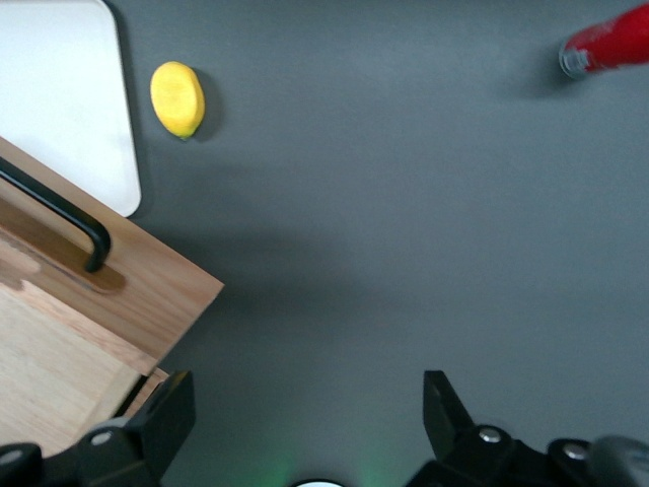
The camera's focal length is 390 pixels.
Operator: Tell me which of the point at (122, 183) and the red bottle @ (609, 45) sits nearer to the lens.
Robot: The red bottle @ (609, 45)
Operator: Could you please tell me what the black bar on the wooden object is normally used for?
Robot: It is a handle, normally used for gripping and pulling something open.
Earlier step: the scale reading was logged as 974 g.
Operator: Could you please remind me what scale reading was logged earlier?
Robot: The logged scale reading was 974 g.
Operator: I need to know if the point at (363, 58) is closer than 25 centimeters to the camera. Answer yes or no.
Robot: No
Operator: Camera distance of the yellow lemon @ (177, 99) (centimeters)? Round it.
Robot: 45 centimeters
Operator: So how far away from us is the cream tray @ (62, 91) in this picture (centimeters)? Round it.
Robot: 49 centimeters
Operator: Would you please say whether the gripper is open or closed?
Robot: The gripper is open, with its two black fingers spread wide apart.
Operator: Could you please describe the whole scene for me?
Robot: A grey surface holds a yellow lemon-like fruit, a white flat item with rounded corners, and a red cylindrical object at the upper right. A light wooden box-like piece with a black handle is on the left. Two black gripper fingers show along the bottom edge.
